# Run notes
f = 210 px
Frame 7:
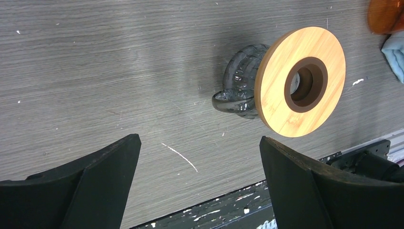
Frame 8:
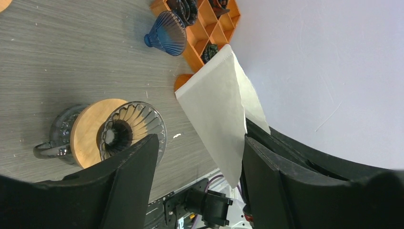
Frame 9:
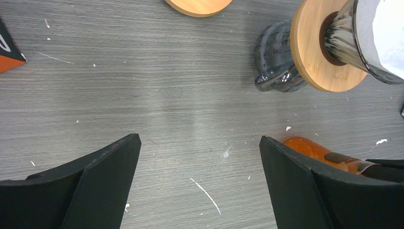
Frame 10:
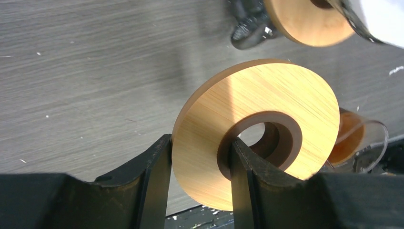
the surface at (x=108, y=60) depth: 241 millimetres
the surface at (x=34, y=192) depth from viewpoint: 32 millimetres
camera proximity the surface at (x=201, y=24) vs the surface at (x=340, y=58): the surface at (x=201, y=24)
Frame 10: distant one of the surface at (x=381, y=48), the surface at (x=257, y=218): the surface at (x=381, y=48)
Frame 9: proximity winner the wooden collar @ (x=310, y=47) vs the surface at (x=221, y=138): the wooden collar @ (x=310, y=47)
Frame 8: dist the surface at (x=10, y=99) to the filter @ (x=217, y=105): 319 millimetres
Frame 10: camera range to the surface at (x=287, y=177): 73 millimetres
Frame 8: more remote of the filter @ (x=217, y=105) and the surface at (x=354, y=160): the surface at (x=354, y=160)
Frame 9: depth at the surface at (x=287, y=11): 333 millimetres
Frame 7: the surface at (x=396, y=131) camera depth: 510 millimetres
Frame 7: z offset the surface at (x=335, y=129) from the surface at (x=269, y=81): 222 millimetres
